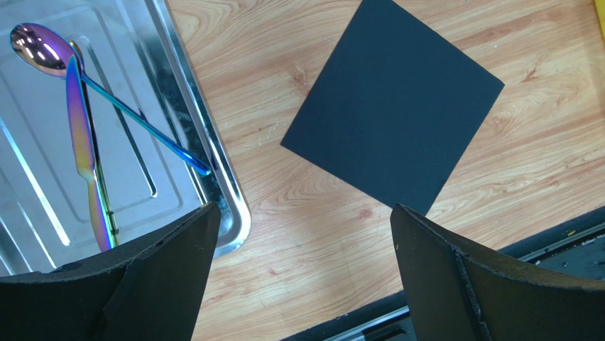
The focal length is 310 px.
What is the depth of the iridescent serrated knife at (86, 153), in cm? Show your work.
Actual size ≈ 2.3 cm
Opposite edges: (74, 156), (96, 151)
Apparent size = √((96 − 74)² + (156 − 151)²) = 23 px
Depth = focal length × actual size / apparent size = 310 × 2.3 / 23 = 31.0 cm
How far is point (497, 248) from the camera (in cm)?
40.3
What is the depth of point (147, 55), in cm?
31.0
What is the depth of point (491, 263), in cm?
8.0
